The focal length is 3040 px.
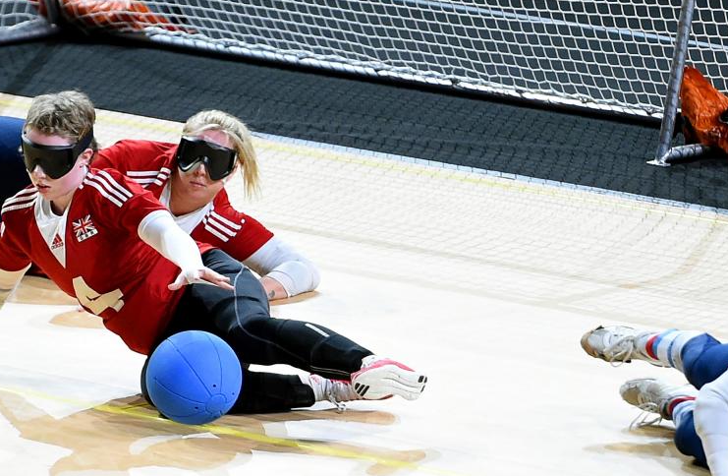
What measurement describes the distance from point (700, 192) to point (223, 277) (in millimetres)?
6956

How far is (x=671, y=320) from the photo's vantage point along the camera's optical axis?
35.9ft

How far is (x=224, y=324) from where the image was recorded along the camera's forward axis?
28.2 ft

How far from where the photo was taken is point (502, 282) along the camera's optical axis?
11.7 m

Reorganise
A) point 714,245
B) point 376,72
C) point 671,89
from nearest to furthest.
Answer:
point 714,245 → point 671,89 → point 376,72

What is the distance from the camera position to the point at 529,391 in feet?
30.7

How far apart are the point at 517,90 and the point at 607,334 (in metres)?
8.55

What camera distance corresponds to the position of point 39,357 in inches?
376

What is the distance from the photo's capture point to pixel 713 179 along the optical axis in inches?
596

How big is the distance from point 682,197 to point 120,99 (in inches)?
145

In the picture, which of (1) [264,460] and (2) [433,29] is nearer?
(1) [264,460]

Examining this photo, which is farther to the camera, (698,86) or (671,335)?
(698,86)

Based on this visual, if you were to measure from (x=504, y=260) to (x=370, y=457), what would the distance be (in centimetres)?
418

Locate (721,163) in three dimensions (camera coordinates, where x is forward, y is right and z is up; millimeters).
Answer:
(15709, 1850, 384)

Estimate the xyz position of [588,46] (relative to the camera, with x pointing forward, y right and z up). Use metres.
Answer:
(20.46, 1.51, 1.29)

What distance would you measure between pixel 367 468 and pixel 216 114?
2262mm

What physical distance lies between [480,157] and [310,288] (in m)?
4.48

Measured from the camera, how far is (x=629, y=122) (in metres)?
17.2

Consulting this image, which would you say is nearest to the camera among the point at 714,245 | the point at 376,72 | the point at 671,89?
the point at 714,245

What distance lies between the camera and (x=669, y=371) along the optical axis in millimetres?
9848

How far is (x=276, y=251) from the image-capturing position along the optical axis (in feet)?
36.2

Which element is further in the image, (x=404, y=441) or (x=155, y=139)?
(x=155, y=139)

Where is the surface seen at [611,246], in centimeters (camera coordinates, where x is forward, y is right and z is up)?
(1287, 105, -4)
